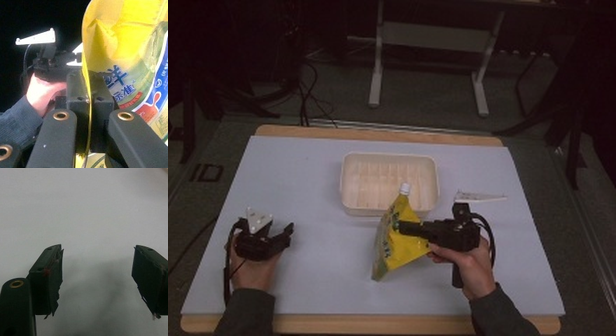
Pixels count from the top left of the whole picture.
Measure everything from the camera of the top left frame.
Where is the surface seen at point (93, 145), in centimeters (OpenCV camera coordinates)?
(0.4, 2.8, 8.7)

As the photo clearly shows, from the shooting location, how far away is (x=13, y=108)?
0.387m

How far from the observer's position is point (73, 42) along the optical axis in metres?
1.310

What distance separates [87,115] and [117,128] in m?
0.018

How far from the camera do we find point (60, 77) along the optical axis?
0.360m

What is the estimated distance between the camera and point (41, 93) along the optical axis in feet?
1.243

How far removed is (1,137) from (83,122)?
0.343m

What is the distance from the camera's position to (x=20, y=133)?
1.229 ft

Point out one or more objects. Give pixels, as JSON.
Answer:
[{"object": "pouch", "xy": [141, 61]}]

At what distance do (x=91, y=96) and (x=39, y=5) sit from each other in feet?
3.758

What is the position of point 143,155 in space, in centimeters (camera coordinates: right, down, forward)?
(1.7, 2.0, 5.6)

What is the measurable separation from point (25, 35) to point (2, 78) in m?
0.317

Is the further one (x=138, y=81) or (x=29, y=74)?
(x=29, y=74)

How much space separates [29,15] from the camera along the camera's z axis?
1.088 meters

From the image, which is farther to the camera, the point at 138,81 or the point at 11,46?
the point at 11,46

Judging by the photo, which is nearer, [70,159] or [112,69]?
[70,159]

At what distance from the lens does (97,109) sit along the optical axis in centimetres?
8.3

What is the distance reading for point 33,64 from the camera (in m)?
0.357
